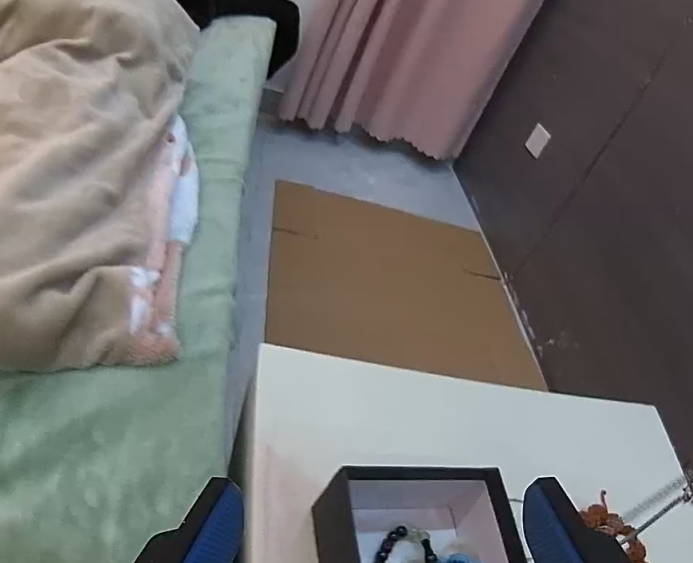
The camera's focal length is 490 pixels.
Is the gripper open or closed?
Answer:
open
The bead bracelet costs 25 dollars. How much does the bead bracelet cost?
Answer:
25 dollars
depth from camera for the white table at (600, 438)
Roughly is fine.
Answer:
41 cm
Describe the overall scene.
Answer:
A bedroom is seen at a tilt, with a beige blanket on a green-covered bed at the left and a pink curtain at the back. A flat piece of brown cardboard lies on the grey floor beside a dark wall. In front is a white surface holding an open black-edged box with beads inside, and two gripper fingers show at the bottom edge.
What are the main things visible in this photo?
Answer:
bed, blanket, curtain, cardboard, white tabletop, open box, beads, gripper fingers
